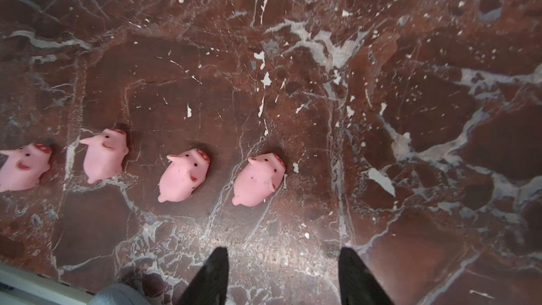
Tell me the along-axis distance from the gripper's tips to the pink pig located at (x=25, y=163). Report lengths in cm. Round it. Leave out the unit.
13

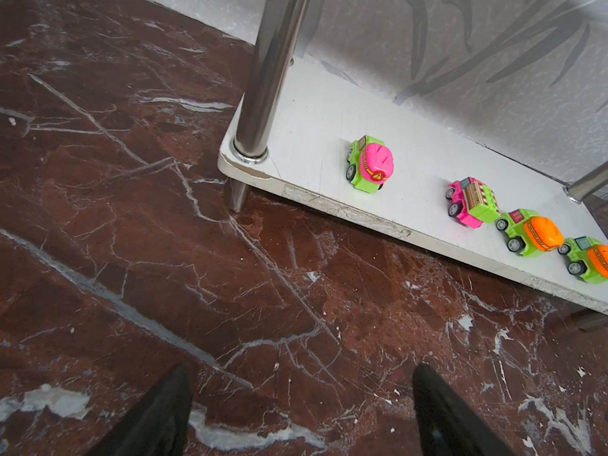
Tell me the along-axis distance from the gripper's tips to the pink-and-green toy car located at (x=368, y=156). Report lengths in cm. Round it. Leave out the unit.
17

